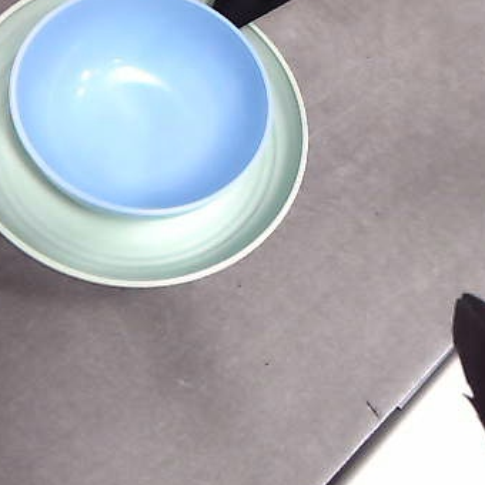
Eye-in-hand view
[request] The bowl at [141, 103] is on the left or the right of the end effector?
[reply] Left!
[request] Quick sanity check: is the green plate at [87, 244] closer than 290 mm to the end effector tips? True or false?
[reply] true
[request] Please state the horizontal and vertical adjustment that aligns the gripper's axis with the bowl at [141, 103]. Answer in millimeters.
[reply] Aligning the claw with the bowl at [141, 103] in gripper coordinates takes 47 mm left and 35 mm down.
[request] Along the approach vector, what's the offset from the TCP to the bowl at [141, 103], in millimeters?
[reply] 278 mm along the approach axis.
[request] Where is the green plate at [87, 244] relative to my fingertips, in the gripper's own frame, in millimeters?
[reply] You'd move 68 mm left, 87 mm down and 194 mm forward.
